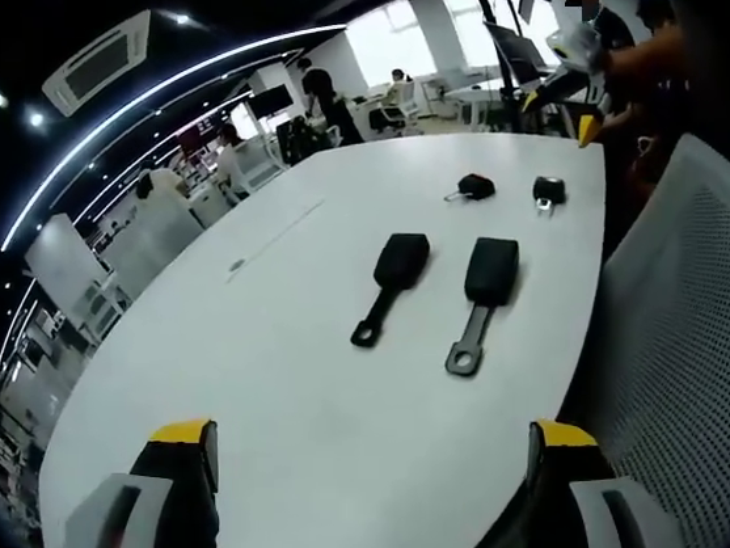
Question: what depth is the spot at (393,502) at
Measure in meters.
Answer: Approximately 0.152 m.

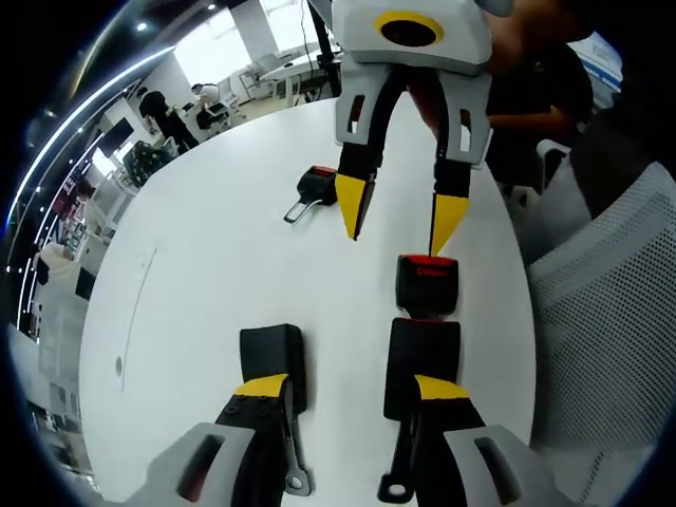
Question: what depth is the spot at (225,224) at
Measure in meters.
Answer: Approximately 0.277 m.

